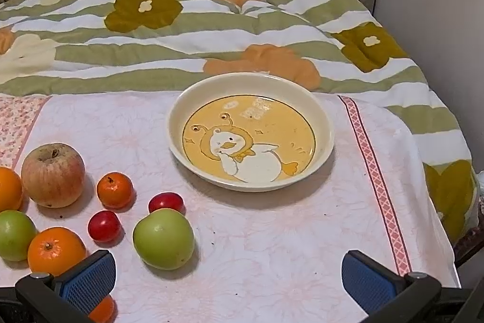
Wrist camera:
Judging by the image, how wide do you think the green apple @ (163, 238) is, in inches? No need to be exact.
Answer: It's about 2 inches across.
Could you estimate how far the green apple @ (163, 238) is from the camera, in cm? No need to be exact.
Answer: I'd estimate 30 centimeters.
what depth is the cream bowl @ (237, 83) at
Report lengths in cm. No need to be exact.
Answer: Roughly 47 centimeters.
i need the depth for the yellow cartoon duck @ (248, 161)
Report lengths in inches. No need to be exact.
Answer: It's about 16 inches away.
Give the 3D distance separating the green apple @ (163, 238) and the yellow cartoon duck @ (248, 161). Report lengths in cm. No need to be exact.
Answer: Close to 15 centimeters.
